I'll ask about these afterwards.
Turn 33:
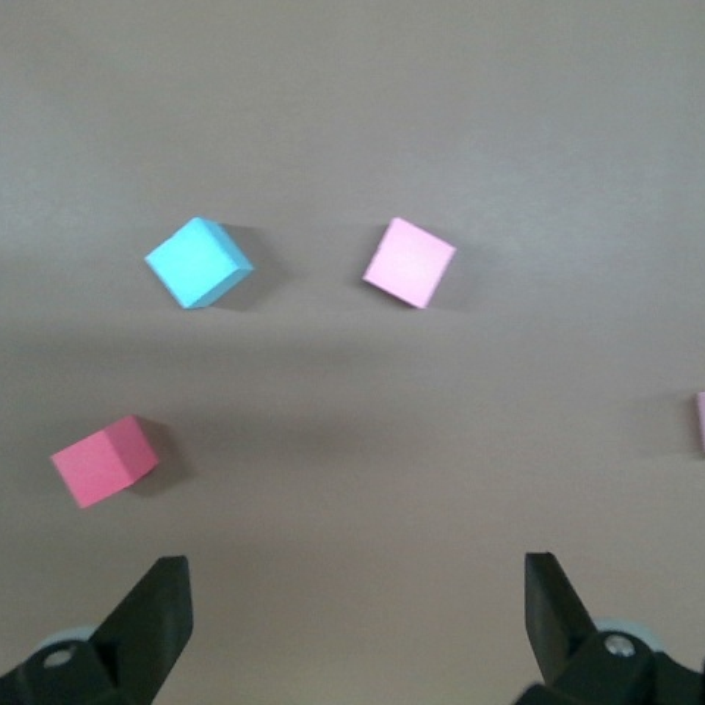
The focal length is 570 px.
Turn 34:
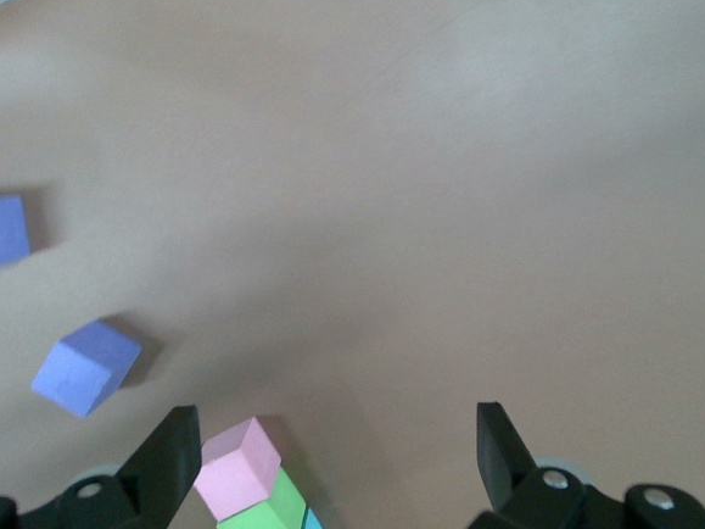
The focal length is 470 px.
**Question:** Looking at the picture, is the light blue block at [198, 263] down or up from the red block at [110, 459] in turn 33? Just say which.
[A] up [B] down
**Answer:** A

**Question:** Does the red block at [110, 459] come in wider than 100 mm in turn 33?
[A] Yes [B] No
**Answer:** B

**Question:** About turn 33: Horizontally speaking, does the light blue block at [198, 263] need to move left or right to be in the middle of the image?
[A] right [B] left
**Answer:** A

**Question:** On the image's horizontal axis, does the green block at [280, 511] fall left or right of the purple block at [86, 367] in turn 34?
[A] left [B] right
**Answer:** B

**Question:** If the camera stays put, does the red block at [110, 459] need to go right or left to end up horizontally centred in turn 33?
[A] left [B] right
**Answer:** B

